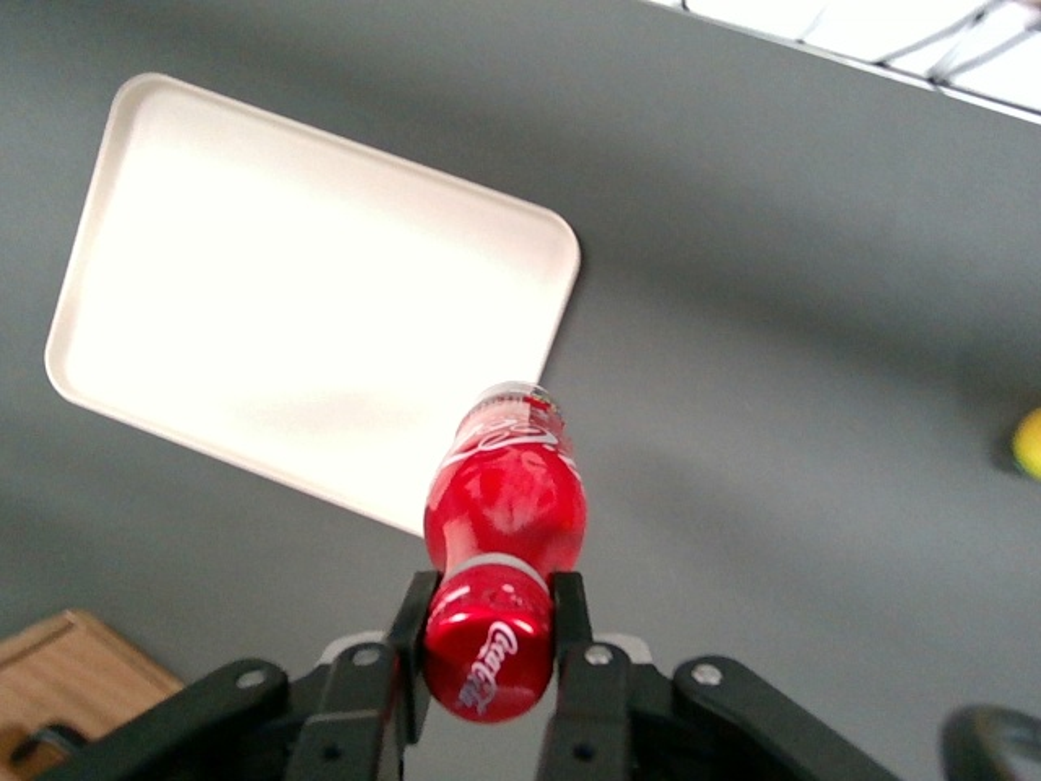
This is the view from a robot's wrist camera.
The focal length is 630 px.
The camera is 19.1 inches above the table.
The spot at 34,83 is 0.0 inches above the table.
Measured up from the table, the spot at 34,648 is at 1.8 inches.
